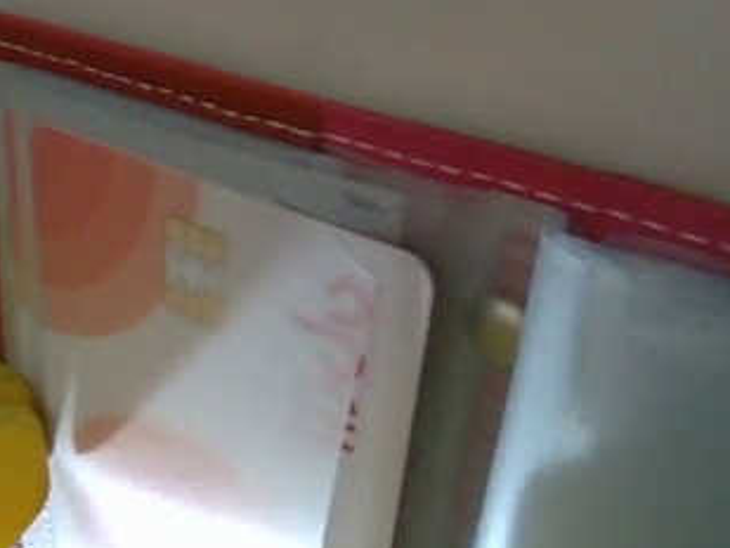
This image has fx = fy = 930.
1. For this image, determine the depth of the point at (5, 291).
about 4.7 in
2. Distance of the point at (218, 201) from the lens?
about 3.7 in
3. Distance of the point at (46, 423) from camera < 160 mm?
yes
